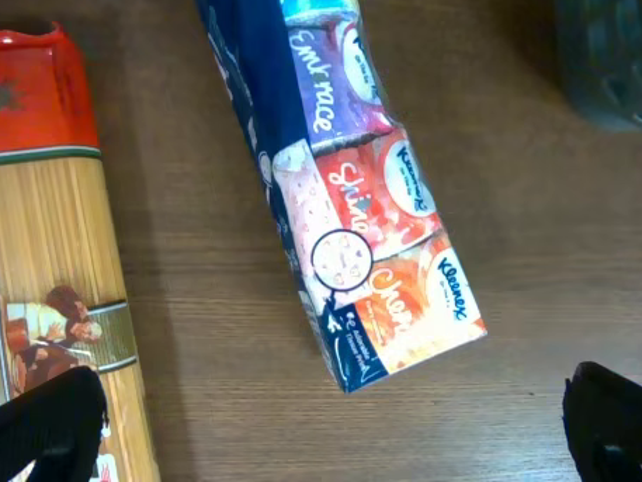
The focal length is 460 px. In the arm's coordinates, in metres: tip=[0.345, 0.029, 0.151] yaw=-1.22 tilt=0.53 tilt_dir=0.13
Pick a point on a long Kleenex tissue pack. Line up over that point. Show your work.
Long Kleenex tissue pack: at (382, 284)
Spot straight below the gripper: (311, 319)
Offset right in the image ≈ 0.031 m
Offset up in the image ≈ 0.017 m
Image right, in the arm's axes = (cos(yaw), sin(yaw)) = (cos(-1.22), sin(-1.22)) = (0.344, -0.939)
Image up, in the arm's axes = (-sin(yaw), cos(yaw)) = (0.939, 0.344)
Move = offset right × image right + offset up × image up = 0.031 × (0.344, -0.939) + 0.017 × (0.939, 0.344) = (0.027, -0.023) m
Goal = tip + move = (0.345, 0.029) + (0.027, -0.023) = (0.372, 0.006) m
Length of the move = √(0.027² + (-0.023)²) = 0.035 m
Already lined up (within 0.02 m)? 0.035 ≥ 0.02, so no
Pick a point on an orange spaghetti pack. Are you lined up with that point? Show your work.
Orange spaghetti pack: at (30, 315)
Spot straight below the gripper: (311, 319)
Offset right in the image ≈ -0.127 m
Offset up in the image ≈ 0.000 m
Image right, in the arm's axes = (cos(yaw), sin(yaw)) = (cos(-1.22), sin(-1.22)) = (0.344, -0.939)
Image up, in the arm's axes = (-sin(yaw), cos(yaw)) = (0.939, 0.344)
Move = offset right × image right + offset up × image up = -0.127 × (0.344, -0.939) + 0.000 × (0.939, 0.344) = (-0.044, 0.119) m
Goal = tip + move = (0.345, 0.029) + (-0.044, 0.119) = (0.301, 0.148) m
Length of the move = √((-0.044)² + 0.119²) = 0.127 m
Lined up (within 0.02 m)? 0.127 ≥ 0.02, so no
